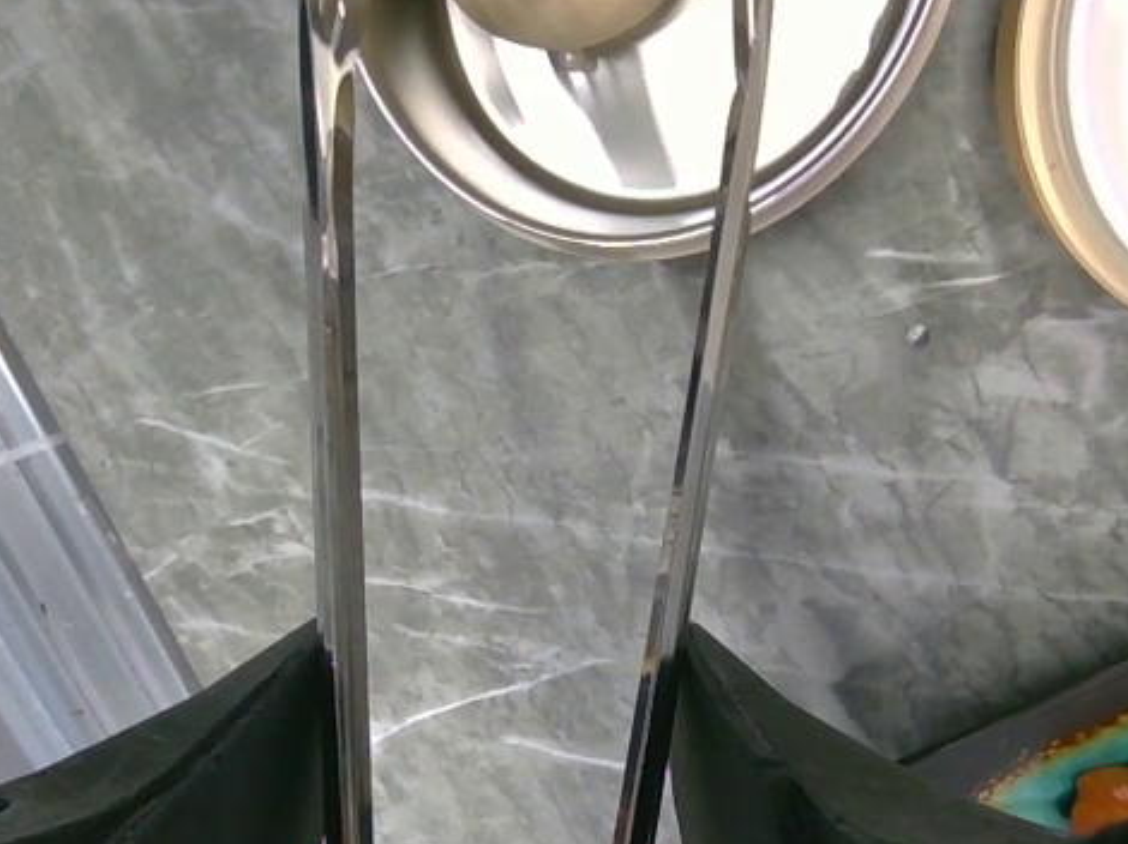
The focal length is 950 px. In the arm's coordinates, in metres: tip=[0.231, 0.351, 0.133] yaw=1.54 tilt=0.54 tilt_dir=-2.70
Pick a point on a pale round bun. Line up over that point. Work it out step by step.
Pale round bun: pixel (558, 1)
Going straight down, the gripper lands at: (636, 428)
Offset right in the picture ≈ -0.012 m
Offset up in the picture ≈ 0.099 m
Picture right, in the arm's axes = (cos(yaw), sin(yaw)) = (cos(1.54), sin(1.54)) = (0.031, 1.000)
Picture up, in the arm's axes = (-sin(yaw), cos(yaw)) = (-1.000, 0.031)
Move = offset right × picture right + offset up × picture up = -0.012 × (0.031, 1.000) + 0.099 × (-1.000, 0.031) = (-0.099, -0.009) m
Goal = tip + move = (0.231, 0.351) + (-0.099, -0.009) = (0.132, 0.342) m
Length of the move = √((-0.099)² + (-0.009)²) = 0.099 m
Lined up before the move (within 0.02 m)? 0.099 ≥ 0.02, so no
